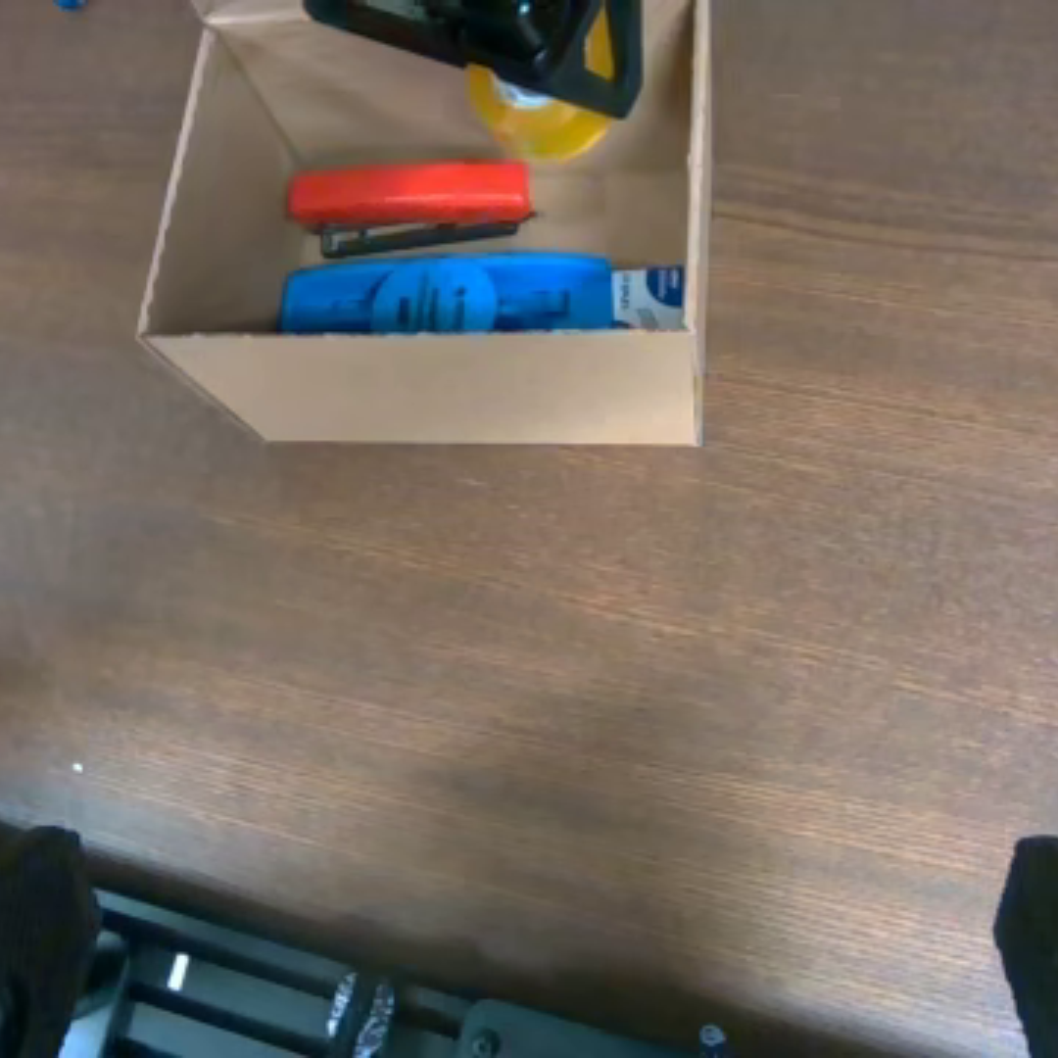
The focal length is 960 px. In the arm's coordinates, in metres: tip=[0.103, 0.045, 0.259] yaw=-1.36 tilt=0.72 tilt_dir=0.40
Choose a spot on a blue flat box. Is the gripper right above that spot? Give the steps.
Blue flat box: at (456, 295)
Spot straight below the gripper: (669, 818)
Error right in the picture ≈ -0.081 m
Error up in the picture ≈ 0.208 m
Picture right, in the arm's axes = (cos(yaw), sin(yaw)) = (cos(-1.36), sin(-1.36)) = (0.209, -0.978)
Picture up, in the arm's axes = (-sin(yaw), cos(yaw)) = (0.978, 0.209)
Move = error right · picture right + error up · picture up = -0.081 · (0.209, -0.978) + 0.208 · (0.978, 0.209) = (0.186, 0.123) m
New position = tip + move = (0.103, 0.045) + (0.186, 0.123) = (0.289, 0.168) m
Distance to move = √(0.186² + 0.123²) = 0.223 m
Lined up (within 0.02 m)? 0.223 ≥ 0.02, so no
